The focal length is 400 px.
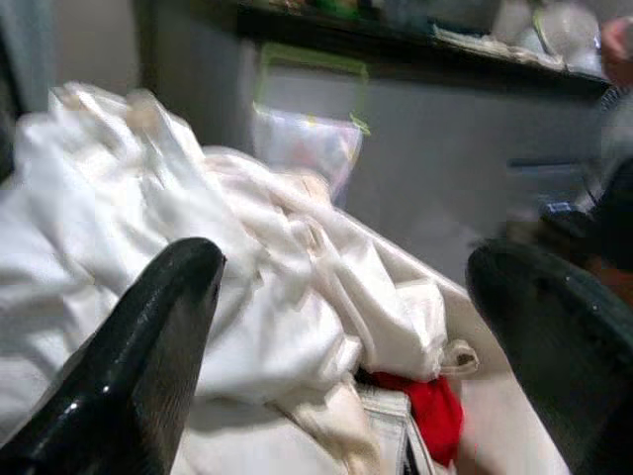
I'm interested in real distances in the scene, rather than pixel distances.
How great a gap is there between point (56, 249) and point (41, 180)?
0.065m

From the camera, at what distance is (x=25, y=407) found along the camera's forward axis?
0.621ft

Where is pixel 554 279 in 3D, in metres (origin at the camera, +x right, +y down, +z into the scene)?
(0.044, 0.009, 0.074)

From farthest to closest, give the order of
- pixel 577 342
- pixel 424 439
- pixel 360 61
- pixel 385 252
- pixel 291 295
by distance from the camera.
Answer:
pixel 360 61
pixel 385 252
pixel 424 439
pixel 291 295
pixel 577 342

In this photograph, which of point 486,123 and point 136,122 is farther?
point 486,123

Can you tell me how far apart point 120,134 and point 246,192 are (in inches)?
4.03

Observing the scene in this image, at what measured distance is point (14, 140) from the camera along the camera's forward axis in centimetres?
28.4

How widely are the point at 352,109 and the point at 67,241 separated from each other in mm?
547

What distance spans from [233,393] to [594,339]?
0.191m

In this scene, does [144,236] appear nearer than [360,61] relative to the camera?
Yes

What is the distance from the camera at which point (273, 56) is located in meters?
0.555

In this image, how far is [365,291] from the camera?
1.047 feet

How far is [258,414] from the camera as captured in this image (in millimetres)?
236

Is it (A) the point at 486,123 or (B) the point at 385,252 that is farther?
(A) the point at 486,123

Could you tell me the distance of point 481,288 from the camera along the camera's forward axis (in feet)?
0.322

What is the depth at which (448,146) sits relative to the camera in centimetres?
85.7

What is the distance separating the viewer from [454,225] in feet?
3.320

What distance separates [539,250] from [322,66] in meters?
0.576

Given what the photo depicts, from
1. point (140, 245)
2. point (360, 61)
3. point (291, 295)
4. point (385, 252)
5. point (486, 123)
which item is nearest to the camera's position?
point (140, 245)

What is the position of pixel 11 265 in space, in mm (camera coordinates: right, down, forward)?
(-153, 17, 198)

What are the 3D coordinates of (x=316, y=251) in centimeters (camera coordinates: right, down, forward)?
(-0.1, 1.5, 30.8)

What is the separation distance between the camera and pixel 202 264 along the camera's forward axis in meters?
0.090

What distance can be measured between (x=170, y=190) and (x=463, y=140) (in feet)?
2.509
